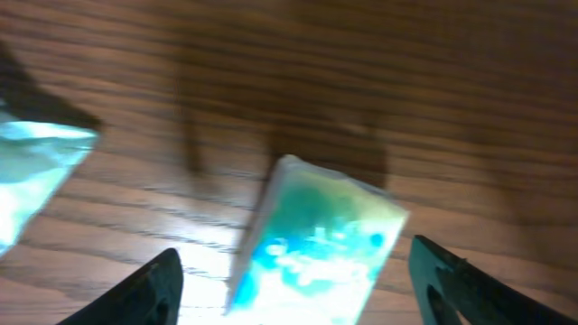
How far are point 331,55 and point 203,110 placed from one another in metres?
0.059

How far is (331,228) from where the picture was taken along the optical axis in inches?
4.24

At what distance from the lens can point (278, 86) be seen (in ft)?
0.407

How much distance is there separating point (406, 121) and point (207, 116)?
89 millimetres

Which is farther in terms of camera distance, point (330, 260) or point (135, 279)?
point (330, 260)

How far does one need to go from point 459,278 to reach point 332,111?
3.16 inches

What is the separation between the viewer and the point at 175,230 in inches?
5.11

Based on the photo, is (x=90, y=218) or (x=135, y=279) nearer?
(x=135, y=279)

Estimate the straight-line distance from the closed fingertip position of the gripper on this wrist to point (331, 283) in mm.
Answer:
26

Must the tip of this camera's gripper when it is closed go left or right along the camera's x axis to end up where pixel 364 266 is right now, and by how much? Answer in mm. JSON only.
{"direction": "right", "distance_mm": 30}

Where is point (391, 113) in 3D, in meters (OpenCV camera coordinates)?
(0.047, -0.021, 0.131)

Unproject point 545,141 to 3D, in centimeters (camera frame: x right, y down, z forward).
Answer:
(12.7, -1.0, 14.2)

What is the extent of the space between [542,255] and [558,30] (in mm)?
112

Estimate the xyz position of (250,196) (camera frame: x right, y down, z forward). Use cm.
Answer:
(-1.6, 1.6, 13.1)

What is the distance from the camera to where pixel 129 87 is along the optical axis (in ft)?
0.385

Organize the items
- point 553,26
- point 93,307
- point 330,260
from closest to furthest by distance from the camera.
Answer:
point 93,307 < point 330,260 < point 553,26

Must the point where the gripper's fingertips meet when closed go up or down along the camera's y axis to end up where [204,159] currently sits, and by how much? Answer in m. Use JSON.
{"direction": "up", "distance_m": 0.036}

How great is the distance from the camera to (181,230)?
0.427ft

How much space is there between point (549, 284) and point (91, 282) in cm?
23.2

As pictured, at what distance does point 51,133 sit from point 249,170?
0.244ft

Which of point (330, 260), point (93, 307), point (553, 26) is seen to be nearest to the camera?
point (93, 307)

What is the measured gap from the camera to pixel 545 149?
0.143m

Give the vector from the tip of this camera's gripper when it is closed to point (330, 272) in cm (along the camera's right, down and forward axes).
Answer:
(1.7, 0.7, 1.5)

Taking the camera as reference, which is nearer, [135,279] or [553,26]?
[135,279]

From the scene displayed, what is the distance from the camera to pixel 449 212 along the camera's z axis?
143 mm

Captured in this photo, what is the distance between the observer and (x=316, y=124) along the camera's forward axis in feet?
0.422

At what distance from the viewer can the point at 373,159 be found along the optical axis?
13.4cm
